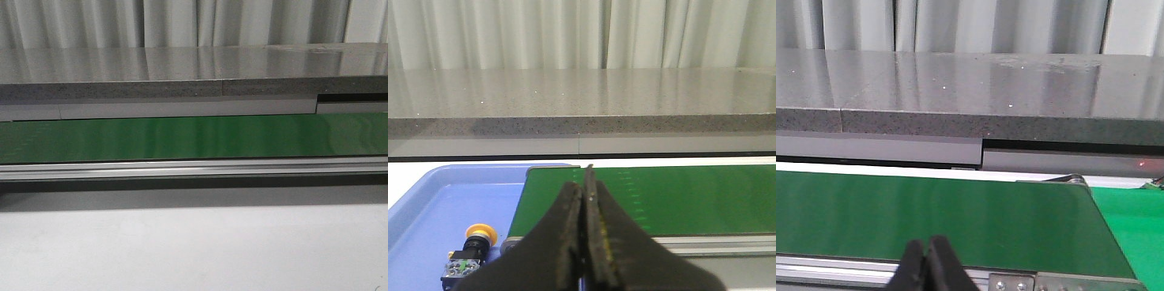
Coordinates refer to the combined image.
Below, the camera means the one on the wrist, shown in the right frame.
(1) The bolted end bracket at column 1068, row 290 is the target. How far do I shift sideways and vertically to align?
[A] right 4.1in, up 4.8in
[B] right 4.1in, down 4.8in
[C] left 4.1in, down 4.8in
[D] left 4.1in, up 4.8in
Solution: [B]
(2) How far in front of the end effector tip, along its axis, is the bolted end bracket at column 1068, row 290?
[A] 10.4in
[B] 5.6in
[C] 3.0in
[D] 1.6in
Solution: [B]
